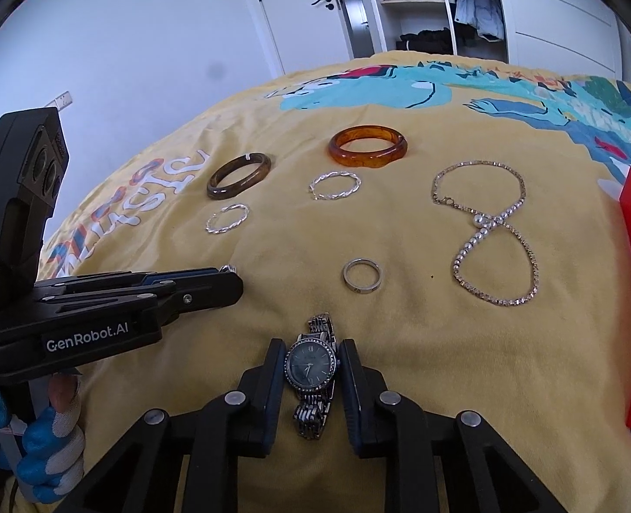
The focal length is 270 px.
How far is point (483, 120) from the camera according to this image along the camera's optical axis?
0.246 metres

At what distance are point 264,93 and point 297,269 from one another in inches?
28.24

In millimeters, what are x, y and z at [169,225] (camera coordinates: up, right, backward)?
(31, -137, -225)

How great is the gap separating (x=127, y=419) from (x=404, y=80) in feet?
2.123

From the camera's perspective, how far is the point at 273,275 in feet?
0.506

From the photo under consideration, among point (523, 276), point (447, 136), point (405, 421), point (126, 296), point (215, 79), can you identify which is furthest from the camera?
point (215, 79)

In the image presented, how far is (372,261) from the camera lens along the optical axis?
0.146 m

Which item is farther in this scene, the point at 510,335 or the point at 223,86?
the point at 223,86

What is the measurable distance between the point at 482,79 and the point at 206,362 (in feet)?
2.252

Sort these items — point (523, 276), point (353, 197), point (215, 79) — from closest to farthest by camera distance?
point (523, 276)
point (353, 197)
point (215, 79)

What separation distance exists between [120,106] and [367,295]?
5.657 ft

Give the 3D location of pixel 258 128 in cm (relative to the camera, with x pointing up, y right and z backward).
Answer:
(19.7, -8.5, -37.2)

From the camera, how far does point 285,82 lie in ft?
2.542

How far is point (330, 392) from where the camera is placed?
0.318 feet

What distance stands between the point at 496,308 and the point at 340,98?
416 millimetres

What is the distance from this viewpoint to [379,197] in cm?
18.5

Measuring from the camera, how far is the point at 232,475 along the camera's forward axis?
47mm

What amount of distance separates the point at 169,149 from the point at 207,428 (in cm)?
55.6

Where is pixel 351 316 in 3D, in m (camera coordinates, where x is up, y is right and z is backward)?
(-0.028, 0.017, -0.124)

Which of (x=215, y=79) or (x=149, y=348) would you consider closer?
(x=149, y=348)

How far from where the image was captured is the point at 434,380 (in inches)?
3.60

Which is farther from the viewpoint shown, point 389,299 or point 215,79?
point 215,79

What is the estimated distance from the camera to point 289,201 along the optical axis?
20.8cm
